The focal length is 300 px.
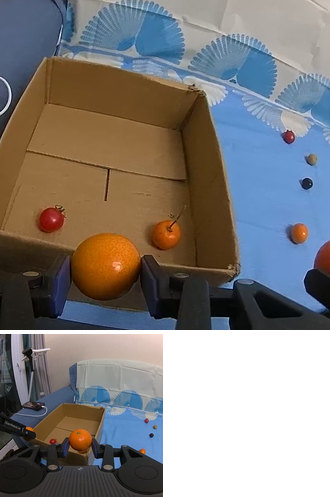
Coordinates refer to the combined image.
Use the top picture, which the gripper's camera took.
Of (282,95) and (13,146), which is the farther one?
(282,95)

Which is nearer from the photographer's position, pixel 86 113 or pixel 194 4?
pixel 86 113

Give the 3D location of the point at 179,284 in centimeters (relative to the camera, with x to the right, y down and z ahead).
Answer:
(0.6, 4.2, 9.9)

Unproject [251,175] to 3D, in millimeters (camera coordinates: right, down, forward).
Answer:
(182, 20, 601)

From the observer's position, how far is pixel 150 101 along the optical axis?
522 millimetres

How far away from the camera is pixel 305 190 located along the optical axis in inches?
24.88

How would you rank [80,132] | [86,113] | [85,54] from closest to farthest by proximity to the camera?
[80,132], [86,113], [85,54]

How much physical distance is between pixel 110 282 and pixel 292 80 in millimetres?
867

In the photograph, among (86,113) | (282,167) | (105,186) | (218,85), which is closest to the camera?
(105,186)

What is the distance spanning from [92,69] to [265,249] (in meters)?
0.422

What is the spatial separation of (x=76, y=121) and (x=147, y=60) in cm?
34.8

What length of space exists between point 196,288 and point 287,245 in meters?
0.476

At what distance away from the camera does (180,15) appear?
69.1 centimetres

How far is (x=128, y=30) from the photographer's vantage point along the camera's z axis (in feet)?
2.300

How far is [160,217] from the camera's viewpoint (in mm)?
426

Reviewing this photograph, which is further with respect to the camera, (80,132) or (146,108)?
(146,108)

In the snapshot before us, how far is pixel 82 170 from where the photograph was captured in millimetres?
438

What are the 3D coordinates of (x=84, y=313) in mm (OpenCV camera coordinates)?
(-95, 184, 325)

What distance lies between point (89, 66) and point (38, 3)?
0.286 m

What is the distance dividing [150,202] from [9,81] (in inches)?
10.87

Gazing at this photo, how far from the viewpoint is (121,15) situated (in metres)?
0.674

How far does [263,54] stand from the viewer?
30.19 inches

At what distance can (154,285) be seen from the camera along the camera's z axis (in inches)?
4.08
